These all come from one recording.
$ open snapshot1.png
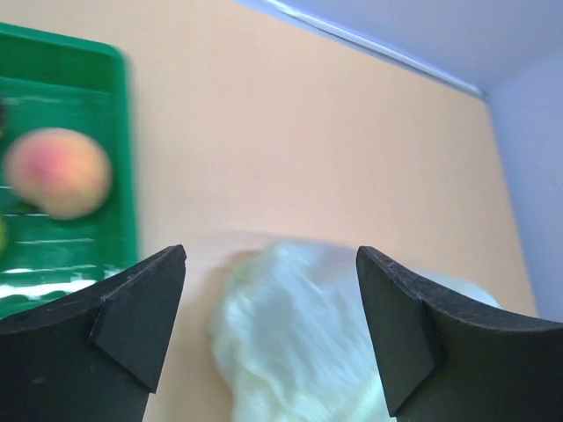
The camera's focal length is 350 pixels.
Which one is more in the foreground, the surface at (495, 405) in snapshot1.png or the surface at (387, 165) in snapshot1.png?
the surface at (495, 405) in snapshot1.png

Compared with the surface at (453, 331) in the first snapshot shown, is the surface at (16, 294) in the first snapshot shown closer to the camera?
no

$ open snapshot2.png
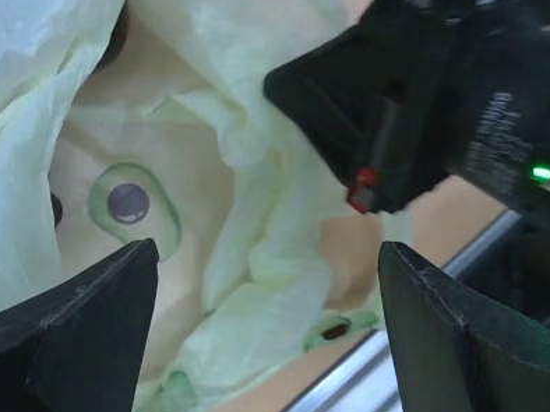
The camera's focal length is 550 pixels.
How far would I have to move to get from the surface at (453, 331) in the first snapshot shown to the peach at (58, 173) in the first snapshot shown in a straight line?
around 30.1 cm

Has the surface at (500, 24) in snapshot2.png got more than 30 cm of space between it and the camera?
no

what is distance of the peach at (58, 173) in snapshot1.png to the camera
around 27.2 cm

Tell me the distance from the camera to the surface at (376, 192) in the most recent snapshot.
around 19.9 cm

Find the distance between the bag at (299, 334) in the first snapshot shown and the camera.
around 28.9 cm

